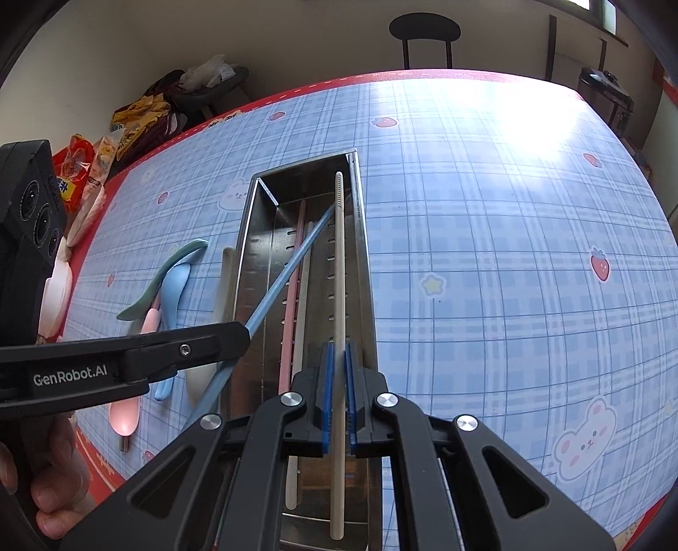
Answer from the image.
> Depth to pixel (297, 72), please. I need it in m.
0.845 m
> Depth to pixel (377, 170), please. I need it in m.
0.231 m
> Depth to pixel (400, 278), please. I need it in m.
0.182 m
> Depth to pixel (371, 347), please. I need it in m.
0.128 m
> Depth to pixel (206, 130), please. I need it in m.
0.403 m
